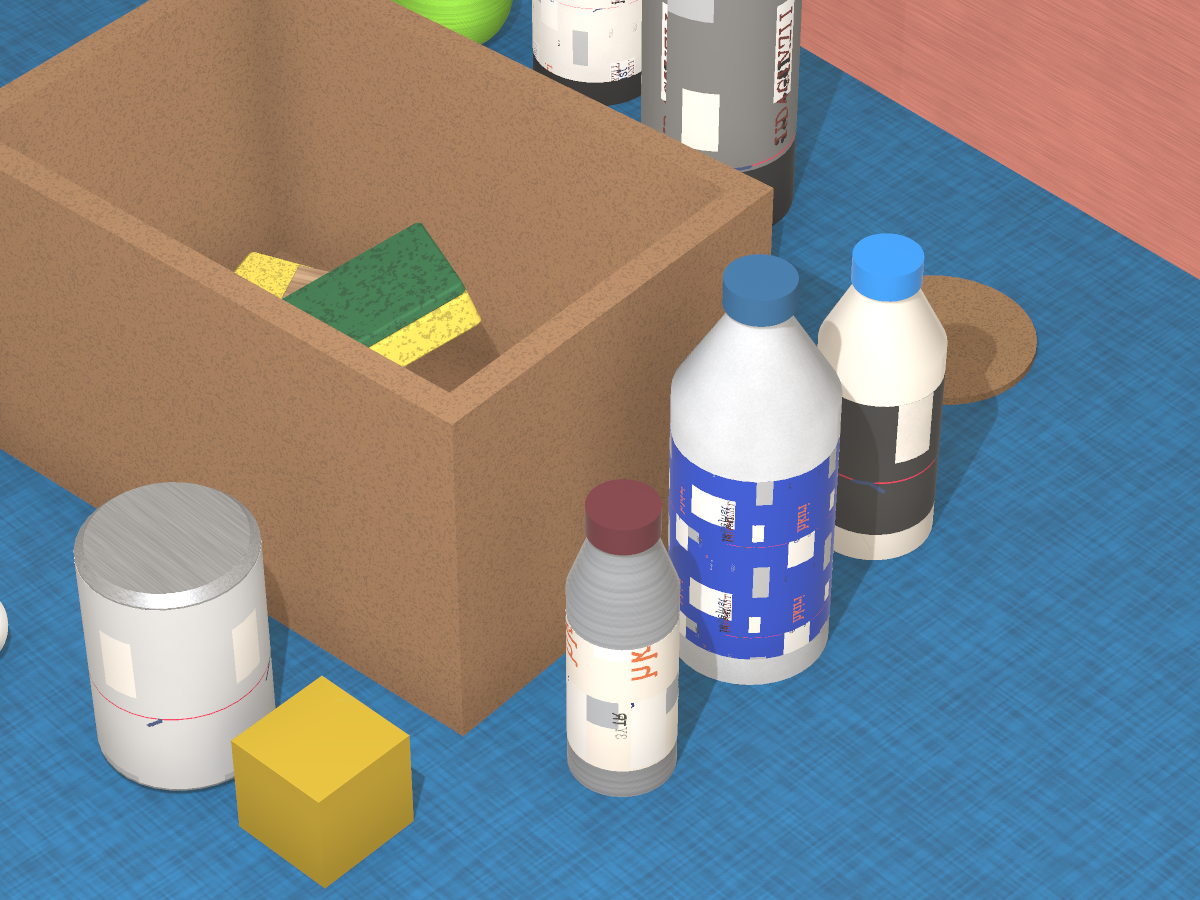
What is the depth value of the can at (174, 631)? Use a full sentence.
The can at (174, 631) appears at a camera distance of 138 centimetres.
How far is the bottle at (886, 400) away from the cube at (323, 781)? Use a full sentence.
The distance from the bottle at (886, 400) to the cube at (323, 781) is 30 centimetres.
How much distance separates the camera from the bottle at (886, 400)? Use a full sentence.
From the viewpoint of this photo, the bottle at (886, 400) is 149 centimetres away.
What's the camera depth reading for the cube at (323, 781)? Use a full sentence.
In camera coordinates, the cube at (323, 781) has a depth of 138 centimetres.
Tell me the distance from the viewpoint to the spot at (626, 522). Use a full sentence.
The spot at (626, 522) appears at a camera distance of 136 centimetres.
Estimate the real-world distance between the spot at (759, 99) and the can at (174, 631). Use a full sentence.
The straight-line distance between the spot at (759, 99) and the can at (174, 631) is 45 centimetres.
